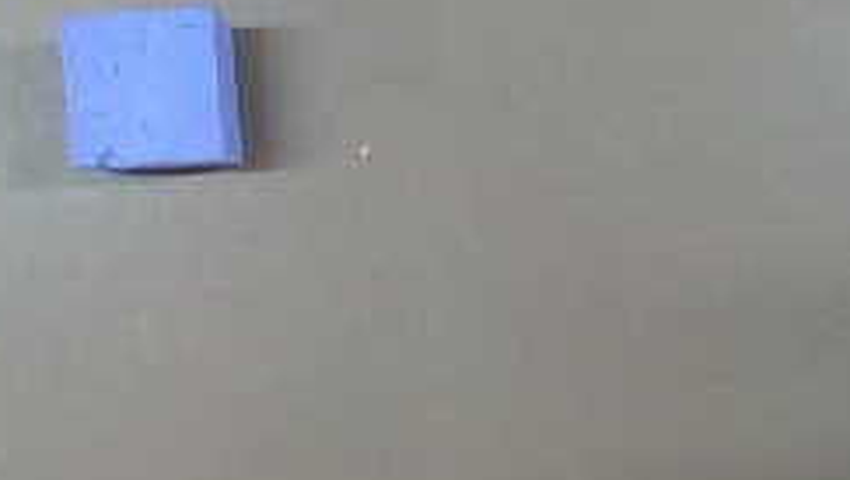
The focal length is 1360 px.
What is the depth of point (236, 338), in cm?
60.2
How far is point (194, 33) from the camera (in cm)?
52.7
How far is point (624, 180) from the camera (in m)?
0.590
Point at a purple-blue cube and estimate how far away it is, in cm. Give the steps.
Pixel: (145, 75)
Opposite edges: (67, 95), (234, 85)
Size in the image = √((234 - 67)² + (95 - 85)²) = 167 px
True size ≈ 6.5 cm
Distance = focal length × true size / size in the image = 1360 × 6.5 / 167 = 52.9 cm
